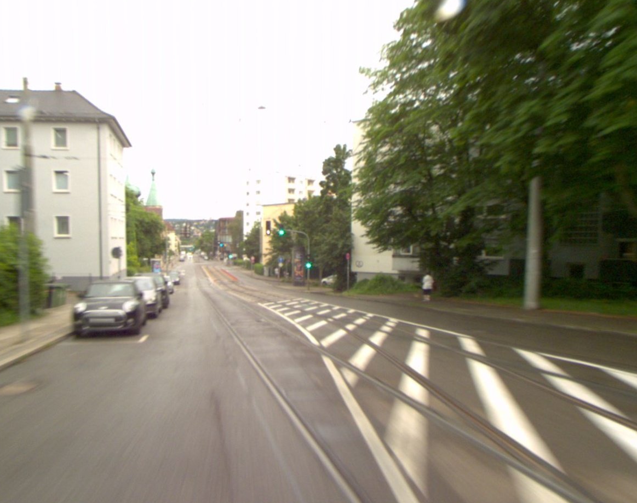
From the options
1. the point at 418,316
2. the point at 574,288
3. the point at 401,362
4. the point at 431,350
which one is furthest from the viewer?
the point at 574,288

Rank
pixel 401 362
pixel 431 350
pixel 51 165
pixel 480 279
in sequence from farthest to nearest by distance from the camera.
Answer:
pixel 51 165, pixel 480 279, pixel 431 350, pixel 401 362

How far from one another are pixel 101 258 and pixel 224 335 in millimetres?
26202

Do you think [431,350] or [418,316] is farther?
[418,316]

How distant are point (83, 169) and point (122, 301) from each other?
86.0 ft

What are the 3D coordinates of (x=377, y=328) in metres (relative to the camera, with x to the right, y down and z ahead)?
(1.64, 2.38, 15.74)

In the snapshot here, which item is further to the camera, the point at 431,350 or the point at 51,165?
the point at 51,165

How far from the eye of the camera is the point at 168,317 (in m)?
18.0

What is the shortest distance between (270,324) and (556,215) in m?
13.8

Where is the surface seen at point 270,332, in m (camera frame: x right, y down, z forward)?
(-1.43, 2.26, 13.67)

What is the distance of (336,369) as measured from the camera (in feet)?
28.9

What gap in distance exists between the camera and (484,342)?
1274cm

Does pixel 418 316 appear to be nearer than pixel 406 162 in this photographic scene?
Yes

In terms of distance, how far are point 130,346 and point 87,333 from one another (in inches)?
50.9

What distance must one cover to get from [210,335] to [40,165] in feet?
92.5

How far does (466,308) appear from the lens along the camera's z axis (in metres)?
23.9

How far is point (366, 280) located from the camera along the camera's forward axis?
136 ft

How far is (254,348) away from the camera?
35.5ft

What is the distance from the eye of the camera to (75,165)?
3417cm

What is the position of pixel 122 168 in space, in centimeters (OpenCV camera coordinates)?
(-1748, -734, 4207)

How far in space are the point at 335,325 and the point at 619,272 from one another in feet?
73.1

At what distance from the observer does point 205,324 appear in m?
15.4

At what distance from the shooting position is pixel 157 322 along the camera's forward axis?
15973mm
